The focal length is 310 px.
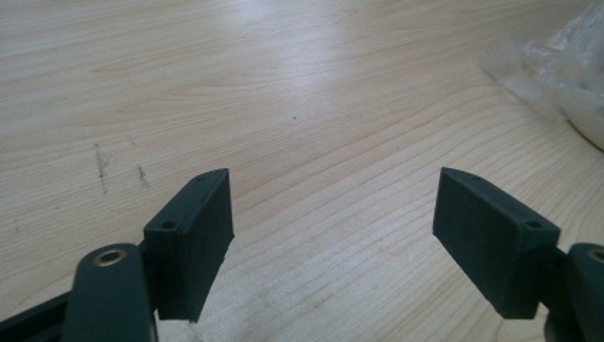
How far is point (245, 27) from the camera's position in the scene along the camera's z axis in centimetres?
29.4

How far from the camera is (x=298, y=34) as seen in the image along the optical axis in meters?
0.29

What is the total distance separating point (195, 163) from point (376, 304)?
0.437 feet

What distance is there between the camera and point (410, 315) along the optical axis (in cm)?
15.0

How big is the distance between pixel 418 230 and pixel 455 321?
4.9cm

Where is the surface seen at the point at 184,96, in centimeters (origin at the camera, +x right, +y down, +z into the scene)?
(-8.9, -5.6, 23.2)

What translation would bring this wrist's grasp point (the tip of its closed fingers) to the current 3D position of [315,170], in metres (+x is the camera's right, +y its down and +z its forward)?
(-0.001, -0.008, 0.085)

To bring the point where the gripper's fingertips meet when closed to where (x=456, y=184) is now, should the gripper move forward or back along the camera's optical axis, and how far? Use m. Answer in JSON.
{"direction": "back", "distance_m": 0.022}

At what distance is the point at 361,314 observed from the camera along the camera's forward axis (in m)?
0.15

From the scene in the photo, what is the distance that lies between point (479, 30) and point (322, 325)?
0.33 meters

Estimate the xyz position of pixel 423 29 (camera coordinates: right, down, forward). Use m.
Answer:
(0.124, -0.145, 0.314)

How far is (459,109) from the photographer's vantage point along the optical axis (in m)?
0.24

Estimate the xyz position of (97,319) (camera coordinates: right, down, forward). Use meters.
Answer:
(-0.032, 0.023, 0.048)

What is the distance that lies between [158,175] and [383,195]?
138 millimetres

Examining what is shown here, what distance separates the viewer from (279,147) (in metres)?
0.21

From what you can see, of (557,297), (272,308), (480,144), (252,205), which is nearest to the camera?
(557,297)

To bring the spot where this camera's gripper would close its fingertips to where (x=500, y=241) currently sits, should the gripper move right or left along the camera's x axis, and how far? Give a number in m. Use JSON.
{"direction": "right", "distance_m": 0.038}

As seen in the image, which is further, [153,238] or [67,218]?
[67,218]

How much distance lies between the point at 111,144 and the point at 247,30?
16.4 cm

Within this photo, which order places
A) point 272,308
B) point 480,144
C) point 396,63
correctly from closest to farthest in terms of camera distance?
point 272,308 → point 480,144 → point 396,63

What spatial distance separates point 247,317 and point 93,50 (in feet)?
0.83

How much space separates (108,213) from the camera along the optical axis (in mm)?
172

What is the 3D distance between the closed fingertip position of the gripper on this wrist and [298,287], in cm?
6.6

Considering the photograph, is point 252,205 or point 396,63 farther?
point 396,63

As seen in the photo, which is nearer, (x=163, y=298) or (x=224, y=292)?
(x=163, y=298)

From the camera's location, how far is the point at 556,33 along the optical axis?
0.894ft

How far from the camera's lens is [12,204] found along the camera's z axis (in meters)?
0.17
